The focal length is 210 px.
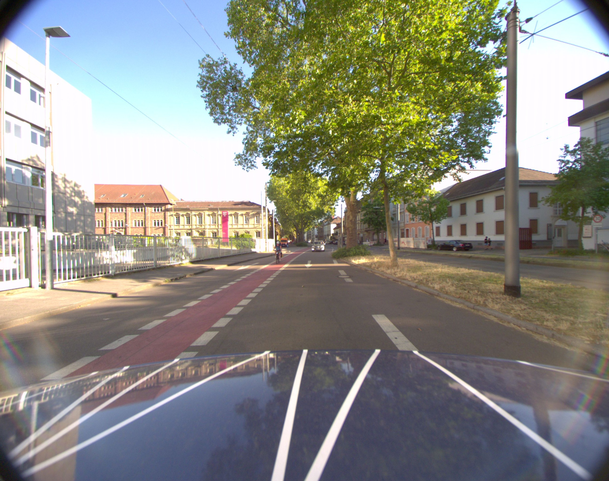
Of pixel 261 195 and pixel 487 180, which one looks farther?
pixel 261 195

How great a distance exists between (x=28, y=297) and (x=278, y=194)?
5527 centimetres

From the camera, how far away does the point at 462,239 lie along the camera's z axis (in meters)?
33.8

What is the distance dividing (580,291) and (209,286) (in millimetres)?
11686

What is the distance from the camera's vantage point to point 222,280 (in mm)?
9782

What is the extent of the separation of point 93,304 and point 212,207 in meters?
51.8

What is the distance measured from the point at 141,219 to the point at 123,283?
55.4 meters

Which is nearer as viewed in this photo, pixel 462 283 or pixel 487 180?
pixel 462 283

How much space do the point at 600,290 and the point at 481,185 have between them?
32.1 m

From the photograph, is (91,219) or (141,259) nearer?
(141,259)

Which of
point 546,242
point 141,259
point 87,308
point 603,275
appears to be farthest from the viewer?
point 546,242

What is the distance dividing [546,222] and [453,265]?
24.2 meters

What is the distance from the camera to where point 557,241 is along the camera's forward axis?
26.8 metres

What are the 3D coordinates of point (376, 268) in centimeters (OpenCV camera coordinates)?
(351, 128, 1066)

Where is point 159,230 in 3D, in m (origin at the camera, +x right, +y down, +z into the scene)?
(-36.35, -3.03, 53.30)

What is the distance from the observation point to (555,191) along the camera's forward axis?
17606 millimetres

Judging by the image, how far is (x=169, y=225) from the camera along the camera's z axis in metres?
53.4

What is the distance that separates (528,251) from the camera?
23683mm

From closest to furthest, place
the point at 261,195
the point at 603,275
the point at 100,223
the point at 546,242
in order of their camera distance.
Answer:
the point at 603,275, the point at 546,242, the point at 261,195, the point at 100,223

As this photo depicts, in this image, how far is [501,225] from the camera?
27671 mm

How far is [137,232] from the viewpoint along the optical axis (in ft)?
173

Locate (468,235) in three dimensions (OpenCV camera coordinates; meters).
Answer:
(24.95, -1.09, 32.74)

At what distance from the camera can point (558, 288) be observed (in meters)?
6.41
